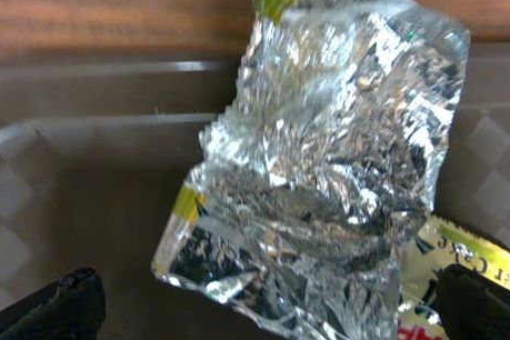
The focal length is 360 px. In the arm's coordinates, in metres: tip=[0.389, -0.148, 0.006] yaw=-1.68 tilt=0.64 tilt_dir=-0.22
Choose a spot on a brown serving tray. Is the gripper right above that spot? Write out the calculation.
Brown serving tray: pixel (56, 149)
Going straight down, the gripper lands at: (263, 287)
Offset right in the image ≈ -0.064 m
Offset up in the image ≈ 0.038 m
Image right, in the arm's axes = (cos(yaw), sin(yaw)) = (cos(-1.68), sin(-1.68)) = (-0.109, -0.994)
Image up, in the arm's axes = (-sin(yaw), cos(yaw)) = (0.994, -0.109)
Move = offset right × image right + offset up × image up = -0.064 × (-0.109, -0.994) + 0.038 × (0.994, -0.109) = (0.045, 0.059) m
Target = tip + move = (0.389, -0.148) + (0.045, 0.059) = (0.434, -0.089) m
Length of the move = √(0.045² + 0.059²) = 0.074 m
Lined up (within 0.02 m)? 0.074 ≥ 0.02, so no
